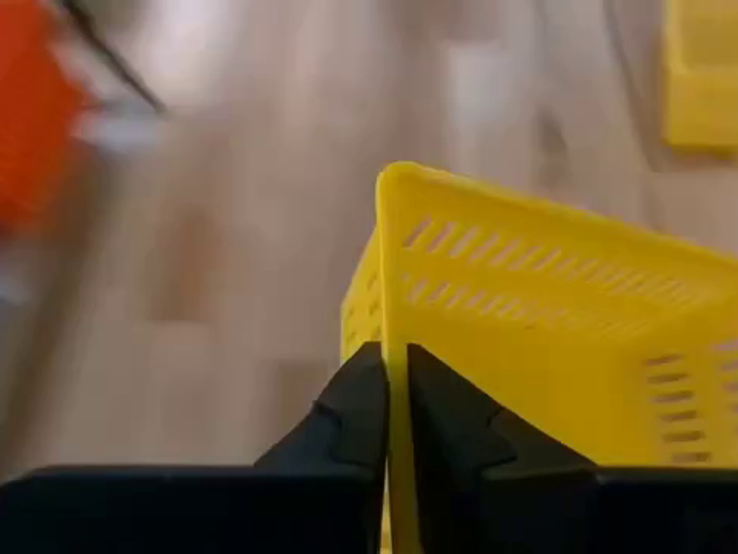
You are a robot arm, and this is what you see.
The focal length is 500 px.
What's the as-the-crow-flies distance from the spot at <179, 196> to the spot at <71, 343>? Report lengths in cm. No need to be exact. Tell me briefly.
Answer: Measured in 3D, the distance from the spot at <179, 196> to the spot at <71, 343> is 10 cm.
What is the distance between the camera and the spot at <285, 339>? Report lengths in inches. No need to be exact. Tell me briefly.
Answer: The range from the camera to the spot at <285, 339> is 9 in.
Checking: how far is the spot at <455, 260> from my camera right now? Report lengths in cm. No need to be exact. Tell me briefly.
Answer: From the lens, the spot at <455, 260> is about 15 cm away.
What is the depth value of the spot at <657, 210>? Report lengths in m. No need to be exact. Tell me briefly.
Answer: From where the picture was taken, the spot at <657, 210> is about 0.23 m away.
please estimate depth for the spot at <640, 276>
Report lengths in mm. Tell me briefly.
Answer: From the lens, the spot at <640, 276> is about 167 mm away.
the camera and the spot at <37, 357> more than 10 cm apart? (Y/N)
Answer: Y.
